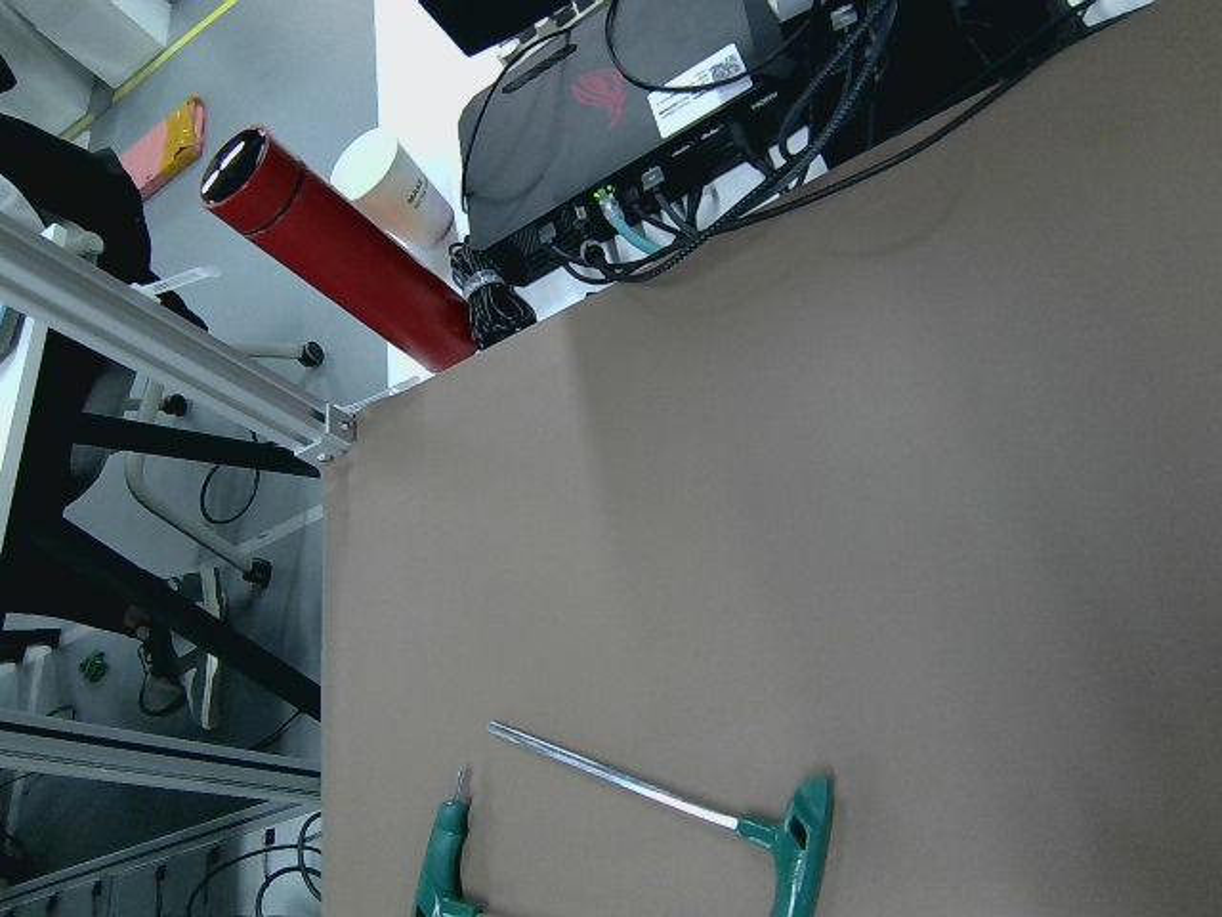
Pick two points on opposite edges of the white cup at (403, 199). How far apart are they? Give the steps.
Actual size: about 11.0 cm
Opposite edges: (349, 145), (442, 238)
Size in pixels = sqrt((442 - 349)^2 + (238 - 145)^2) = 132 px
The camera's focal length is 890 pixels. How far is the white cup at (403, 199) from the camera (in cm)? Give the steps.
Distance from the camera = focal length * actual size / size in pixels = 890 * 11.0 / 132 = 74.2 cm
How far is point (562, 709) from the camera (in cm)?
47.2
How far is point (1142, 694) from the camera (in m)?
0.345
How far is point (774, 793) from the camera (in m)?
0.400
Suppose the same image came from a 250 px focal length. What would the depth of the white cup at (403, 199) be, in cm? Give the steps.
Distance from the camera = focal length * actual size / size in pixels = 250 * 11.0 / 132 = 20.8 cm
